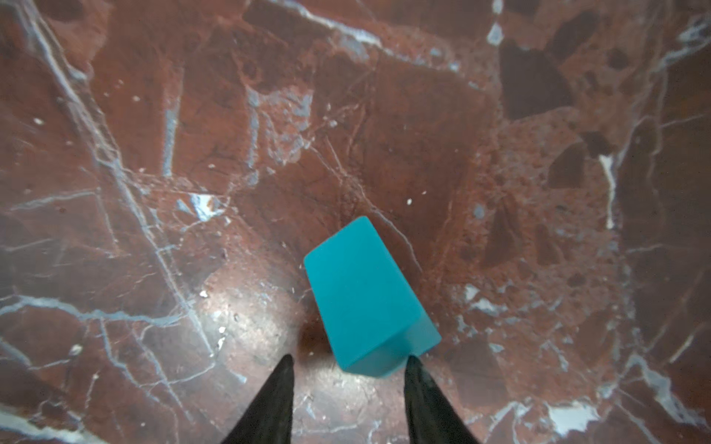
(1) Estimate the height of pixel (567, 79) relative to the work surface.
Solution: 0.0 inches
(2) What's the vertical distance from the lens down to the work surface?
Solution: 3.8 inches
